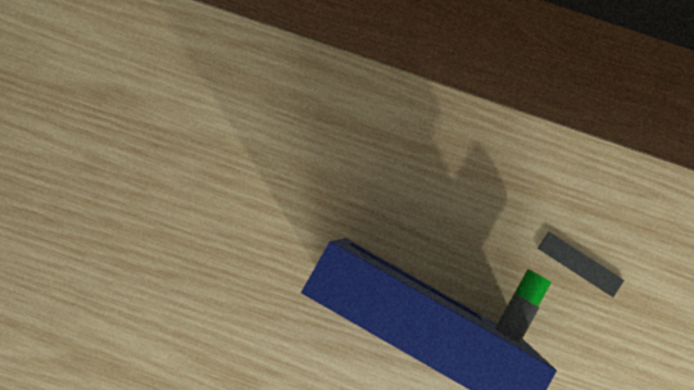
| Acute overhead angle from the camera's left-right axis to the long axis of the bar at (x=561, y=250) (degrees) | 33° |
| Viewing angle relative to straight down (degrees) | 6° |
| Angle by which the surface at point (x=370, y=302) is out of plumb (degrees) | 90° |
